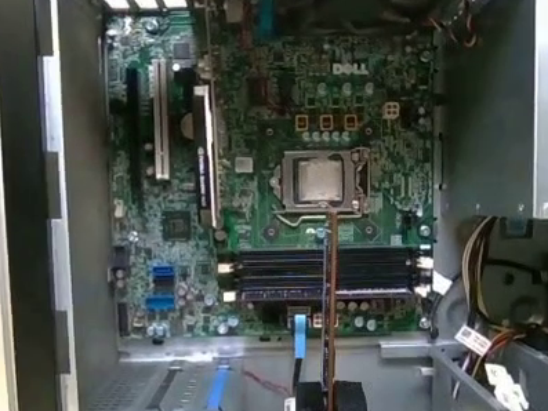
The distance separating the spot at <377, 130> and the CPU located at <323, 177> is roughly 2.2 in.
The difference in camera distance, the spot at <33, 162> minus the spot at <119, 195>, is -6.0 in.
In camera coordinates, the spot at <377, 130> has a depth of 16.5 in.
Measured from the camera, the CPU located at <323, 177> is 16.3 in away.
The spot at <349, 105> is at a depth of 16.5 in.
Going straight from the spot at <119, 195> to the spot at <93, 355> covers 4.9 in.
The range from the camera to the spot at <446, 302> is 17.0 in.
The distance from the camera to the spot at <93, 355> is 13.5 in.
